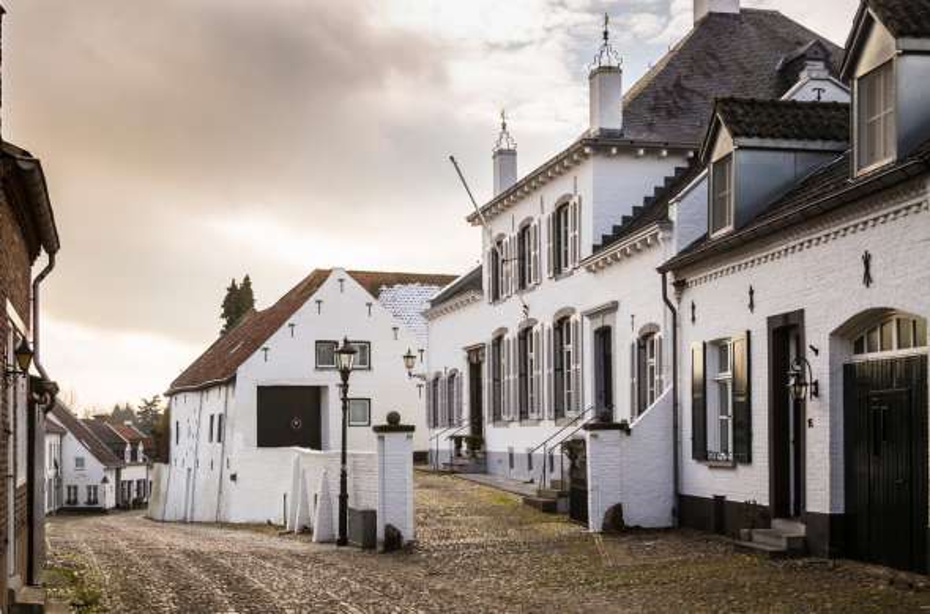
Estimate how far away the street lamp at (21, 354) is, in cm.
1368.0
